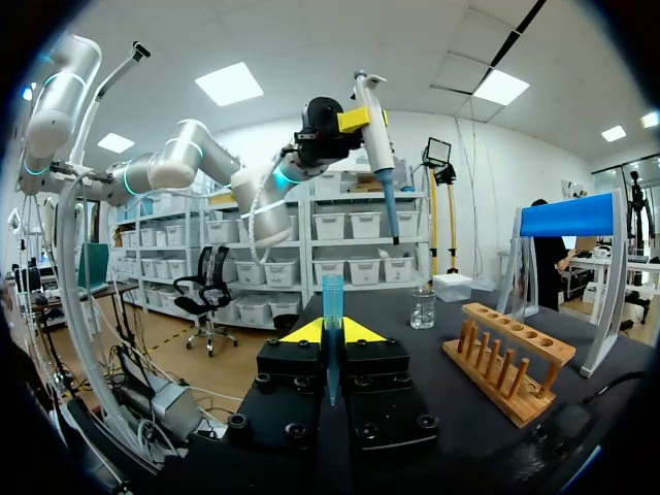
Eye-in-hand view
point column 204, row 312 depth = 5 ft
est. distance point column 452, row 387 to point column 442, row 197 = 8 ft
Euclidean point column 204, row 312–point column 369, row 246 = 6 ft
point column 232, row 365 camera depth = 5 ft
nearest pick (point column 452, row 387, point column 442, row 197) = point column 452, row 387
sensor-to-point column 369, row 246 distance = 7 ft
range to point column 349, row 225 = 7 ft
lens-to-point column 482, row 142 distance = 8 ft
